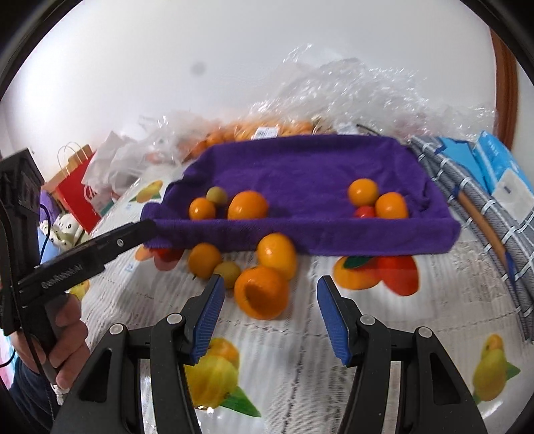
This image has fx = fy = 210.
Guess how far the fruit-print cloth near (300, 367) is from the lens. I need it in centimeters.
Roughly 11.9cm

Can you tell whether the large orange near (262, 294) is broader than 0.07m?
No

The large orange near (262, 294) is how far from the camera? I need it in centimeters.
Roughly 13.5cm

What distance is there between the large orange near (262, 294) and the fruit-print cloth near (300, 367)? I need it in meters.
Roughly 0.061m

